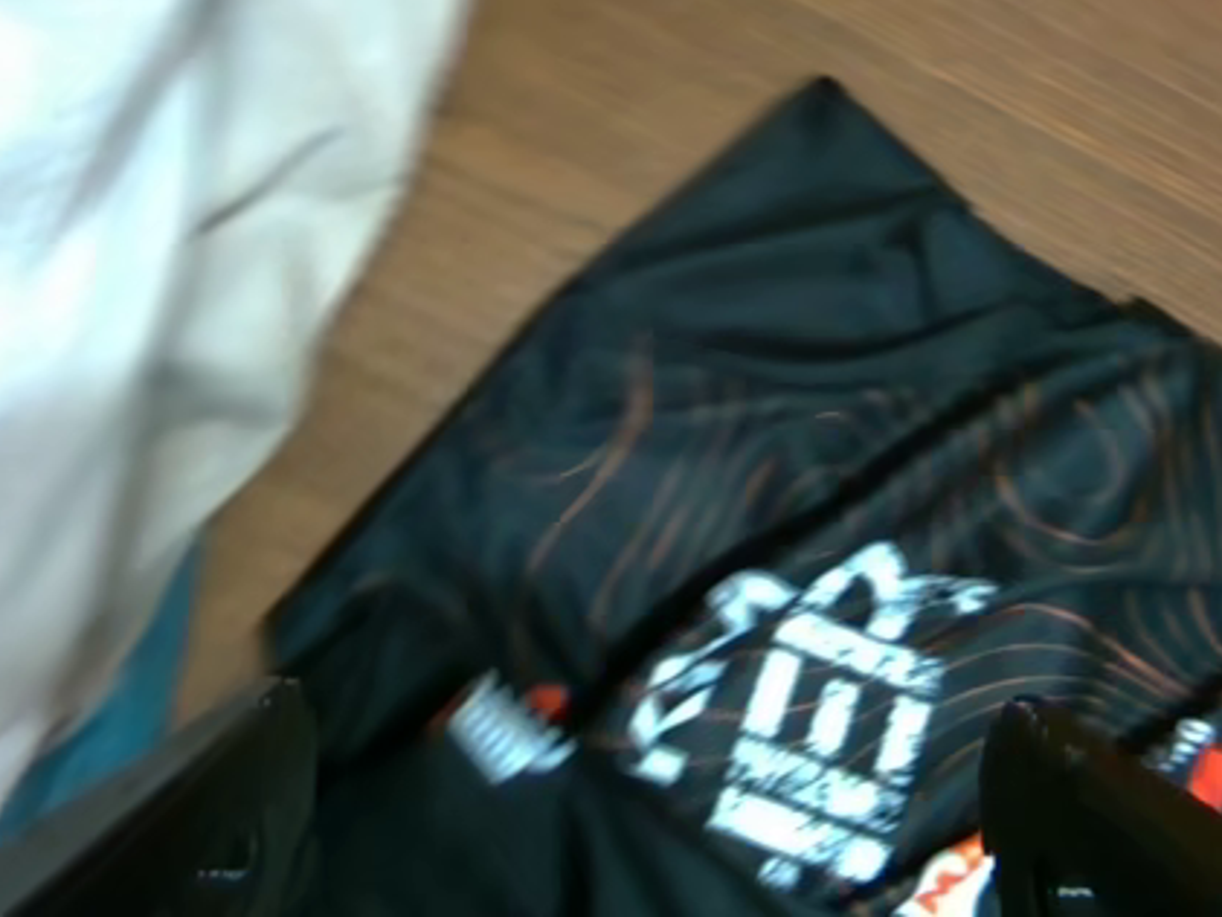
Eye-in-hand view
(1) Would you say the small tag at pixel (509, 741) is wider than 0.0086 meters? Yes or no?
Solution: Yes
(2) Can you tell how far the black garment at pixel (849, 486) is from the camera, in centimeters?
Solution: 28.4 centimeters
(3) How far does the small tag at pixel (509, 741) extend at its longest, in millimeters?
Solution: 28 millimeters
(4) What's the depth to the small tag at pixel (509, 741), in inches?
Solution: 9.8 inches
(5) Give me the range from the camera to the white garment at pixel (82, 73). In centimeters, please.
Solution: 16.4 centimeters
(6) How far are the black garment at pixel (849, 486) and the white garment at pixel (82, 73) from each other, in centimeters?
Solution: 21.6 centimeters
